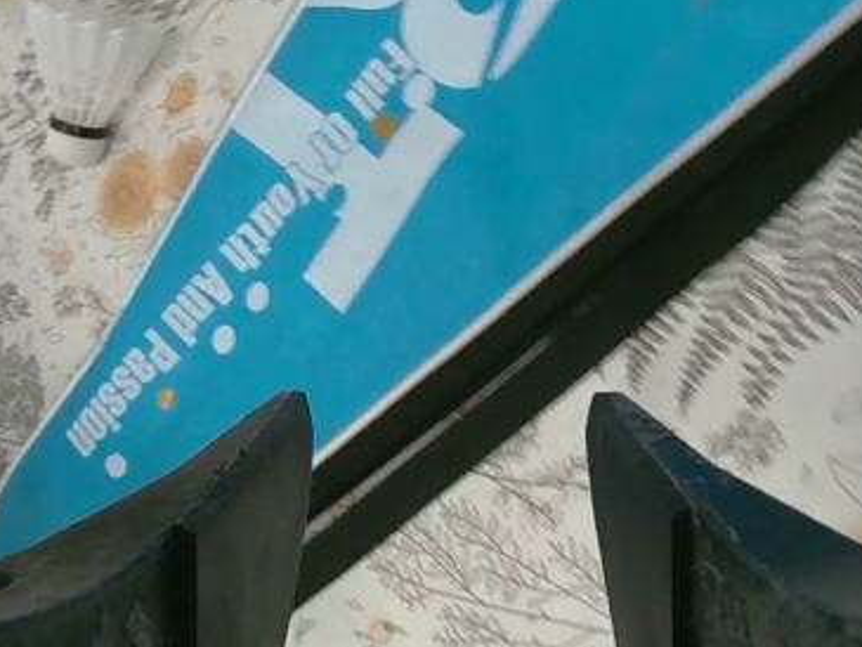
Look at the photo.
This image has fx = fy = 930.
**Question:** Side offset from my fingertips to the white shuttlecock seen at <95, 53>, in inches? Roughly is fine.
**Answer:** 6in to the left, more or less.

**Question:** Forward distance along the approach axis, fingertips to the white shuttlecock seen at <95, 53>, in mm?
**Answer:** 266mm along the approach axis.

